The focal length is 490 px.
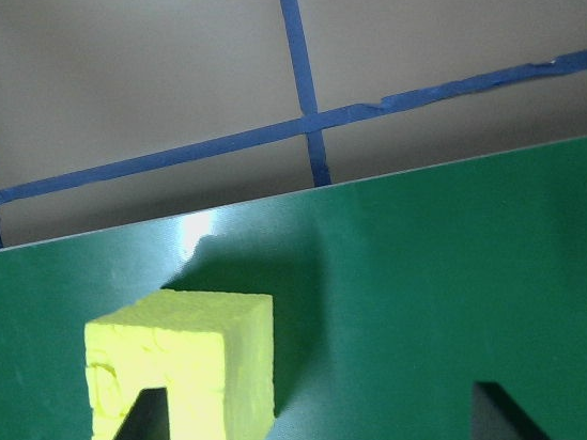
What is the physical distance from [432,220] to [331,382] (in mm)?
88

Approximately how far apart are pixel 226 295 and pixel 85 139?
0.171m

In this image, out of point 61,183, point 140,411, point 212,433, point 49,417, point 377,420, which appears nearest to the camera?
point 140,411

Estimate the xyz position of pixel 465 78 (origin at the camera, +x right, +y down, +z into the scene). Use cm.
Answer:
(9.3, -7.7, 27.0)

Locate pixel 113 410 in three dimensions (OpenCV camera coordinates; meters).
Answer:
(-0.073, 0.078, 0.200)

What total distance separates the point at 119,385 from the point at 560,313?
0.183 metres

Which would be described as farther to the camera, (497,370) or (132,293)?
(132,293)

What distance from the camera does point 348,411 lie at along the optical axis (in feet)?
0.756

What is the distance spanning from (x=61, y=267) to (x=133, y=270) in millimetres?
44

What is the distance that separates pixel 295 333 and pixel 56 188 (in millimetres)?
212

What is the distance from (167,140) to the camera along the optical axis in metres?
0.318

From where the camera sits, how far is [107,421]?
0.201m

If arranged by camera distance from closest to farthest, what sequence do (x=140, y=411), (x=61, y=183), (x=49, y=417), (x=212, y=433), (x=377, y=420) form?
1. (x=140, y=411)
2. (x=212, y=433)
3. (x=377, y=420)
4. (x=49, y=417)
5. (x=61, y=183)

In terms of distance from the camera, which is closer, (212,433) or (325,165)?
(212,433)

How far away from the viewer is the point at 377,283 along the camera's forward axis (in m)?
0.224

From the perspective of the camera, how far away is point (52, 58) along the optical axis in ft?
1.102

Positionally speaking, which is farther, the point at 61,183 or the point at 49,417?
the point at 61,183

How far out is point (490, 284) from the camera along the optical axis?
0.212 metres

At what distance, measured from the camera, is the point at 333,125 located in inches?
11.42

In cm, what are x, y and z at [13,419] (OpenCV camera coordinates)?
(-16.0, 11.4, 27.8)

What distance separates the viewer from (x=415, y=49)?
275 mm

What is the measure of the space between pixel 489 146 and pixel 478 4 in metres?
0.076

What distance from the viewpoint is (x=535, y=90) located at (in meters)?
0.262
